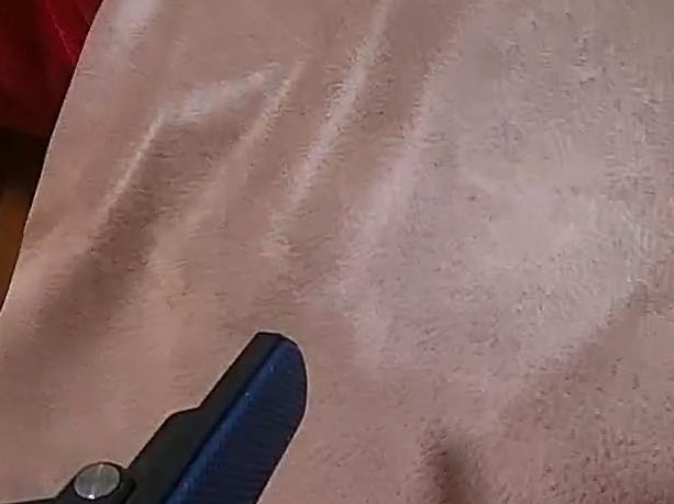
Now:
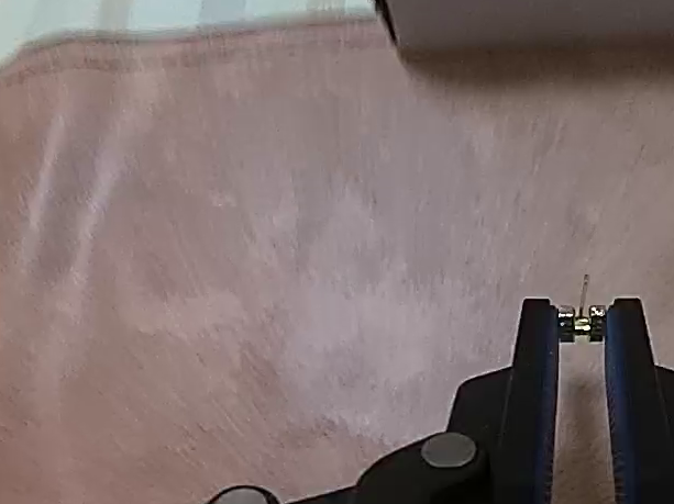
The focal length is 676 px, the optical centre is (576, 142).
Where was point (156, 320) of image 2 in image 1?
[503, 178]
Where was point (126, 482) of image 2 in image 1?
[440, 340]
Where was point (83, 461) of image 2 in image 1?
[389, 317]
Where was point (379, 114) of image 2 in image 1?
out of view
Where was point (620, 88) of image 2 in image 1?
out of view
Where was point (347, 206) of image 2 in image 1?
out of view
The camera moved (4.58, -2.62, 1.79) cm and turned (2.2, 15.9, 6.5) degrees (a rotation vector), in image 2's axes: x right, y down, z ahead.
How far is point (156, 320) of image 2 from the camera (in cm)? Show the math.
In image 1: (503, 178)
Lens distortion: too large to triangulate
Estimated depth ≈ 15.2 cm
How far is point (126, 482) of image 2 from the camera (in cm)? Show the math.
In image 1: (440, 340)
Lens distortion: too large to triangulate
Estimated depth ≈ 13.2 cm
